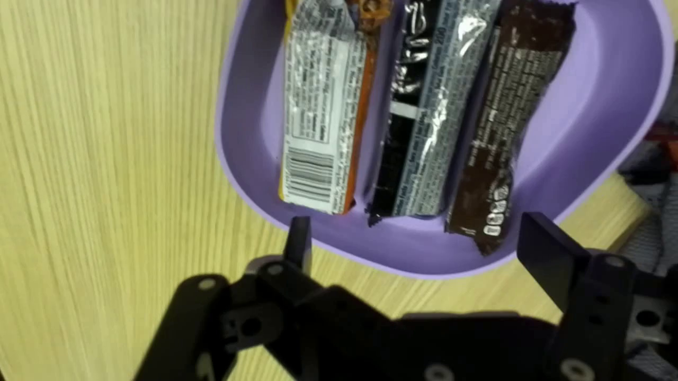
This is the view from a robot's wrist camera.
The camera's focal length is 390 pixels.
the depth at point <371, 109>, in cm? 21 cm
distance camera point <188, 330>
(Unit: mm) 87 mm
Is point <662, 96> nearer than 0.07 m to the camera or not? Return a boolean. false
